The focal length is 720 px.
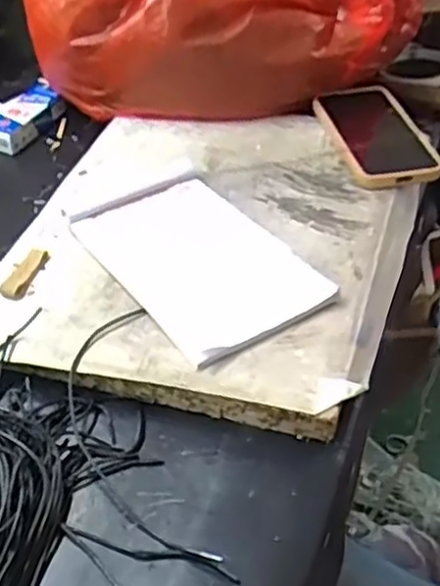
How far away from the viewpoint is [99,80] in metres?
0.77

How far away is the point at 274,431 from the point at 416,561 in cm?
69.6

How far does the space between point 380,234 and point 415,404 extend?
0.79 metres

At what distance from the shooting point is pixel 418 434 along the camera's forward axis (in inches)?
52.98

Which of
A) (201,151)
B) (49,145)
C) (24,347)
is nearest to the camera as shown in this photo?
(24,347)

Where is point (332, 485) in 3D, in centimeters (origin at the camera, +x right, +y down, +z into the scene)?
(7.4, 12.8, 46.9)

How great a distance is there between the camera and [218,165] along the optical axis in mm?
721

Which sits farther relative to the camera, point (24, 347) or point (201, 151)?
point (201, 151)

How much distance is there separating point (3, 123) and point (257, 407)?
0.49m

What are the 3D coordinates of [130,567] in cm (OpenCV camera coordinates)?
(-5.3, 16.6, 41.2)

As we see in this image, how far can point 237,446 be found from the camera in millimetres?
483

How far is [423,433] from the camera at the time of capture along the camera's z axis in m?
1.34

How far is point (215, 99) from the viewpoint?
760mm

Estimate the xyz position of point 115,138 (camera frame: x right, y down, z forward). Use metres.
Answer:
(-0.108, -0.153, 0.757)

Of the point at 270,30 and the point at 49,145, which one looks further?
the point at 49,145

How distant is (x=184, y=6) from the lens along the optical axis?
76.6 centimetres

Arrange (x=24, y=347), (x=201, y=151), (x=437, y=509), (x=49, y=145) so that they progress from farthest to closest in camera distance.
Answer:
(x=437, y=509) > (x=49, y=145) > (x=201, y=151) > (x=24, y=347)

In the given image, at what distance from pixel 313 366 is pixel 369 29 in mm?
394

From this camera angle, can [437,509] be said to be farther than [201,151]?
Yes

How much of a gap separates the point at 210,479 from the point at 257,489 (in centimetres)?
3.2

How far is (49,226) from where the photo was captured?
24.68 inches

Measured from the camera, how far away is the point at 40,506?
429 millimetres

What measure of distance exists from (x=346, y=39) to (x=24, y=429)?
1.672 ft
